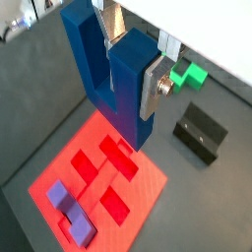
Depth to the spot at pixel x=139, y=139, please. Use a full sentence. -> The distance between the lens and the spot at pixel x=139, y=139 is 18 cm.
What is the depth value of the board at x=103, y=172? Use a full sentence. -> Relative to the camera, the board at x=103, y=172 sits at a depth of 38 cm.
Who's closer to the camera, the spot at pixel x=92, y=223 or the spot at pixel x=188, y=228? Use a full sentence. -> Looking at the spot at pixel x=92, y=223 and the spot at pixel x=188, y=228, what sits nearer the lens is the spot at pixel x=92, y=223.
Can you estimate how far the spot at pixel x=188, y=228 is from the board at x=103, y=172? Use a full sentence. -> The real-world distance between the board at x=103, y=172 and the spot at pixel x=188, y=228 is approximately 23 cm.
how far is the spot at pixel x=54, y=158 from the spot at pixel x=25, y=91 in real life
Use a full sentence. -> The distance separating the spot at pixel x=25, y=91 and the spot at pixel x=54, y=158 is roughly 16 cm.
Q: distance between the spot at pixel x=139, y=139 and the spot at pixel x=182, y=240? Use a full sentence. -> Going straight from the spot at pixel x=139, y=139 to the spot at pixel x=182, y=240 covers 29 cm.
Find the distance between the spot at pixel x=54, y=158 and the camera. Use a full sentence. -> The range from the camera to the spot at pixel x=54, y=158 is 44 cm.
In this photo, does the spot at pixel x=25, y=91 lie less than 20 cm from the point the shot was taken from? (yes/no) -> No
